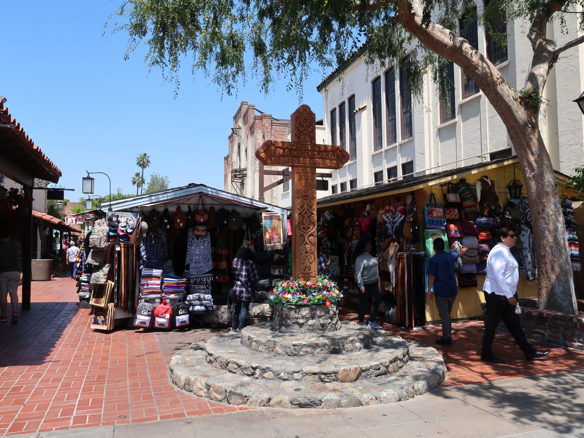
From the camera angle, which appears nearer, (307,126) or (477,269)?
(307,126)

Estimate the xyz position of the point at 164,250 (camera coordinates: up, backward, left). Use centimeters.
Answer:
(-69, -936, 278)

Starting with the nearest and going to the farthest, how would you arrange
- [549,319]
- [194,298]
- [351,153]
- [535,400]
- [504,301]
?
[535,400] → [504,301] → [549,319] → [194,298] → [351,153]

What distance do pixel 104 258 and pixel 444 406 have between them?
8264mm

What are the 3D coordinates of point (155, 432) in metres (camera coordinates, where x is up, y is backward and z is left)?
(-2.02, -4.06, 1.29)

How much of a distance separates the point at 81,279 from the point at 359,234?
7729 mm

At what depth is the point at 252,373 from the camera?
5.37 metres

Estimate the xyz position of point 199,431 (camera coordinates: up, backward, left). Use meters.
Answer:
(-2.03, -4.12, 0.89)

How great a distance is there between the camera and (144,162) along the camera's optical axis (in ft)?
222

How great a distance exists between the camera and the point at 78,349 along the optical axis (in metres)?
7.45

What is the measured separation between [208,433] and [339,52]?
8431 millimetres

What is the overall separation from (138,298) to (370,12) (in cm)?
777

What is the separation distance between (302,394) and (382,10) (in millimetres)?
7760

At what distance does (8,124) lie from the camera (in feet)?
20.7

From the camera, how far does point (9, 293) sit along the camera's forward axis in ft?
31.5

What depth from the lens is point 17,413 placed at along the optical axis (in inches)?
179

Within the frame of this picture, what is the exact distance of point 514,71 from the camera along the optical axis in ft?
39.2

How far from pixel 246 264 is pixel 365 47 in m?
13.0

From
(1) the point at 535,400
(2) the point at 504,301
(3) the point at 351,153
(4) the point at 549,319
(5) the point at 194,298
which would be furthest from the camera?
(3) the point at 351,153

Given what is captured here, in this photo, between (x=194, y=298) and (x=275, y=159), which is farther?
(x=194, y=298)

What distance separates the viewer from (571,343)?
7.06 metres

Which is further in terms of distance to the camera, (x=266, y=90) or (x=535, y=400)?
(x=266, y=90)

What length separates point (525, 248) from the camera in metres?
9.83
